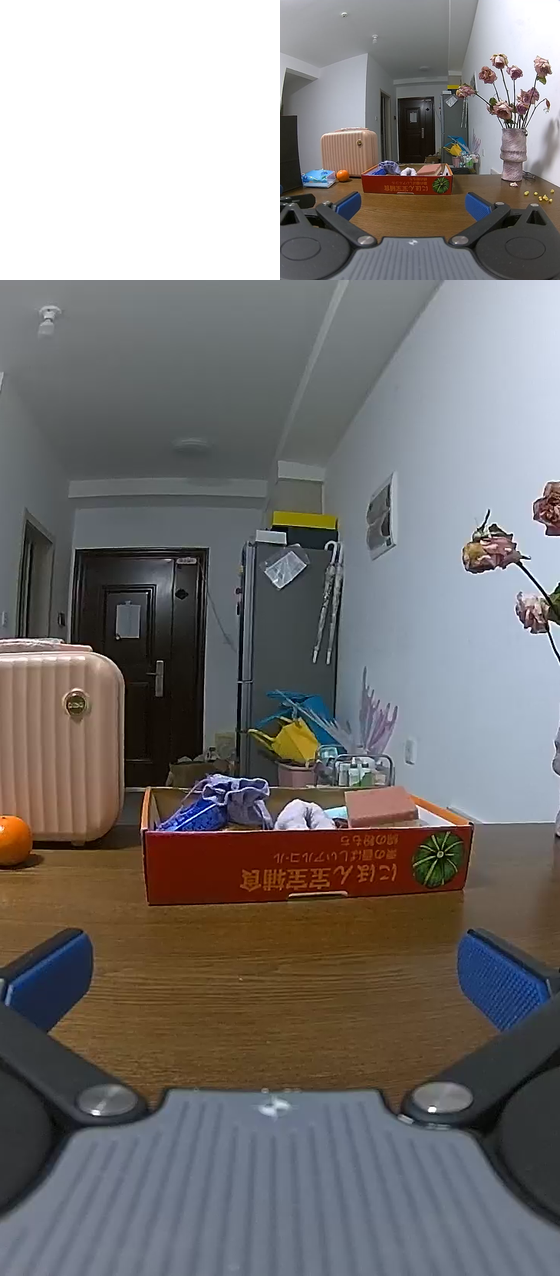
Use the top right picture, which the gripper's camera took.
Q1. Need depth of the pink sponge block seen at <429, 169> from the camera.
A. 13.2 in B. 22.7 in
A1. B. 22.7 in

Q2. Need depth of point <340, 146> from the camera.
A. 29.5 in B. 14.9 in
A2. A. 29.5 in

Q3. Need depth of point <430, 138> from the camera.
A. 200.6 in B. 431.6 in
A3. A. 200.6 in

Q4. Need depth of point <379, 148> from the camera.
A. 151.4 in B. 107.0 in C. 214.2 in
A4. A. 151.4 in

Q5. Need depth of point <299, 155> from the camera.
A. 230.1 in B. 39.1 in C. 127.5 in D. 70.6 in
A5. C. 127.5 in

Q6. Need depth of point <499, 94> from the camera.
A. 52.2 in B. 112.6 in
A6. A. 52.2 in

